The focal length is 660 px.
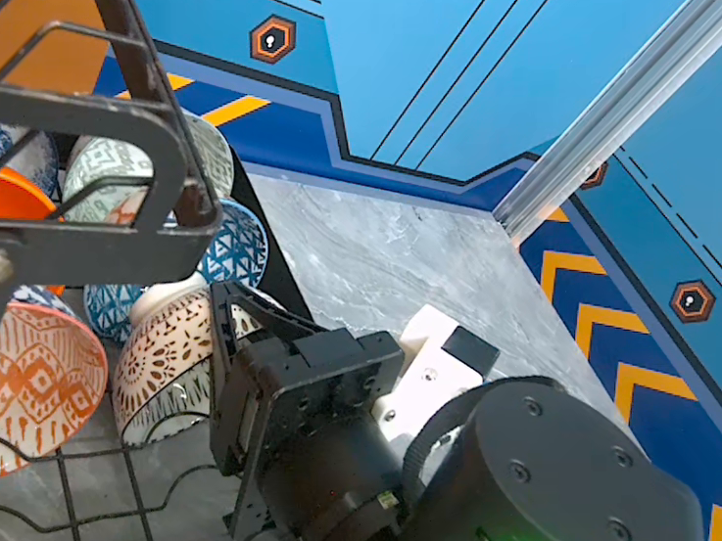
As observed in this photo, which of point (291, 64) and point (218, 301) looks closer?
point (218, 301)

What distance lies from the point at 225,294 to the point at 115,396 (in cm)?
8.2

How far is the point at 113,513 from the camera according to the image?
348 millimetres

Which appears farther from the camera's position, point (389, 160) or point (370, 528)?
point (389, 160)

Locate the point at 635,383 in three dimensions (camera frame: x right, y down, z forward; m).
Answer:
(0.313, 0.123, 0.814)

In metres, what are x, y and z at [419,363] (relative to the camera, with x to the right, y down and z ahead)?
(0.025, 0.041, 0.317)

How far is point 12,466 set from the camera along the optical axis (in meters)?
0.314

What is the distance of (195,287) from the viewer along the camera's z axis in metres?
0.335

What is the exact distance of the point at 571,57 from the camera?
2.509 feet

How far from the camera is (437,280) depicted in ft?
2.314

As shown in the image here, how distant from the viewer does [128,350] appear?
33.0cm

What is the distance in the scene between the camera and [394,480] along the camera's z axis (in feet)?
0.828

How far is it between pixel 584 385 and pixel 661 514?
577 mm

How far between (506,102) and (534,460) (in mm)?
647

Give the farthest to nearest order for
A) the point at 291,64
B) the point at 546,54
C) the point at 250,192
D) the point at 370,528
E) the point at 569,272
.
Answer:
the point at 569,272
the point at 546,54
the point at 291,64
the point at 250,192
the point at 370,528

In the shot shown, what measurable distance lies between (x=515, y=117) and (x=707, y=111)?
0.666 ft

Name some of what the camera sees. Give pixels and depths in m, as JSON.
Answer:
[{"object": "white lattice-patterned bowl", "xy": [168, 361], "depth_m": 0.316}]

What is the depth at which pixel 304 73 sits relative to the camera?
0.622 metres
